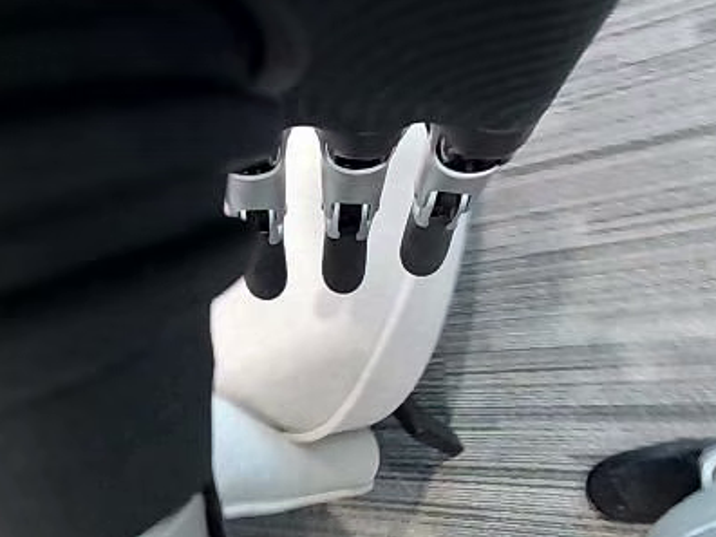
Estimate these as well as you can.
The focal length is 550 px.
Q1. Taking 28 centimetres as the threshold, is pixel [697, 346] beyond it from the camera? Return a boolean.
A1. True

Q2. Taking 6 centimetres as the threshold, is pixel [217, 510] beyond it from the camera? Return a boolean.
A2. True

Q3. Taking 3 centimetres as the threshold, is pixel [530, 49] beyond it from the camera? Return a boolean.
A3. True

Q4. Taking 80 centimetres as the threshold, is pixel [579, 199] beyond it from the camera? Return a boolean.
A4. False

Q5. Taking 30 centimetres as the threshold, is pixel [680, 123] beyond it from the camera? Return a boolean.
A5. True

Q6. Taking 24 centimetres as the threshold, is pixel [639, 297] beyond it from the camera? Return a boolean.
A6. True

